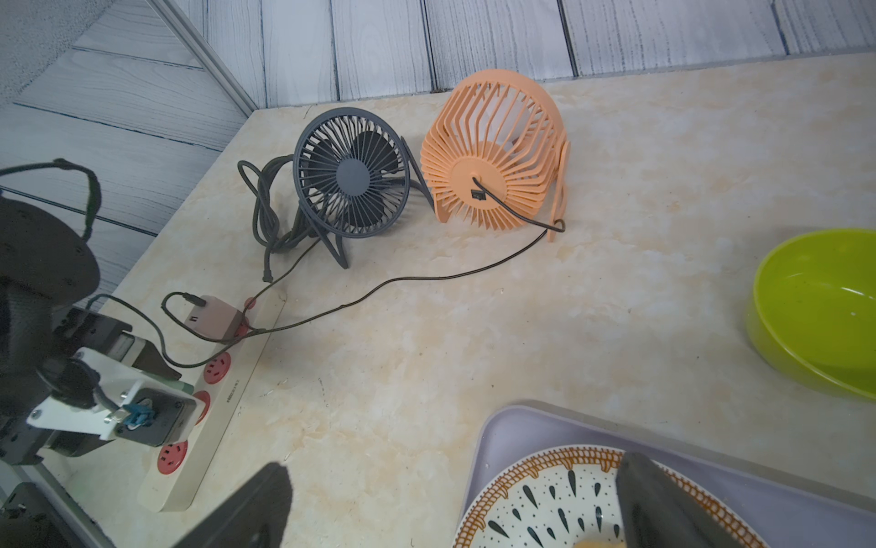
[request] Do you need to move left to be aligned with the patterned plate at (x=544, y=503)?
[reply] No.
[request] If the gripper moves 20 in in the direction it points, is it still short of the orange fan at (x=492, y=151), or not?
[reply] No.
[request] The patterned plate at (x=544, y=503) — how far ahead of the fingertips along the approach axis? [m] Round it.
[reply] 0.07 m.
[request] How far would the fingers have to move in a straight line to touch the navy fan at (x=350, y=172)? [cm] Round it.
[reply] 33 cm.
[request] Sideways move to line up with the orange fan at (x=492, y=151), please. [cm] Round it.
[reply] Right by 5 cm.
